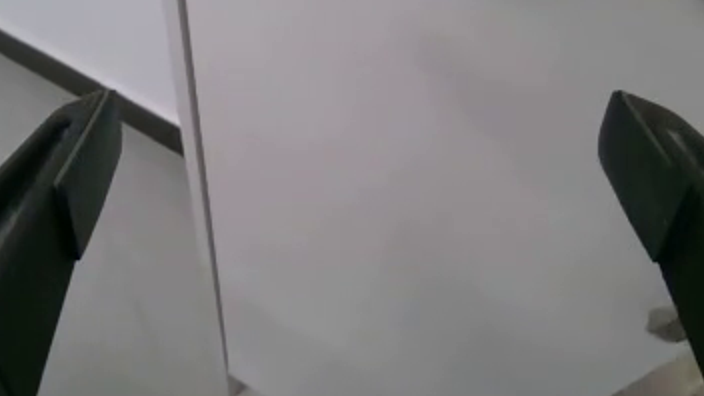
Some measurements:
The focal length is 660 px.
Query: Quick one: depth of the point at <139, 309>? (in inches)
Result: 37 in
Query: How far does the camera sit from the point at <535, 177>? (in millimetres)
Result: 276 mm
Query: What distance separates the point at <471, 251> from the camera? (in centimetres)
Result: 34 cm
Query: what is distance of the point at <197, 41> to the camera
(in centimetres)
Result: 31 cm
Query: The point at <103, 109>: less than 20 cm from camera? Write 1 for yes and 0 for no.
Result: 1
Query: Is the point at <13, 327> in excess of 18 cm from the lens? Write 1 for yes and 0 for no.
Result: 0
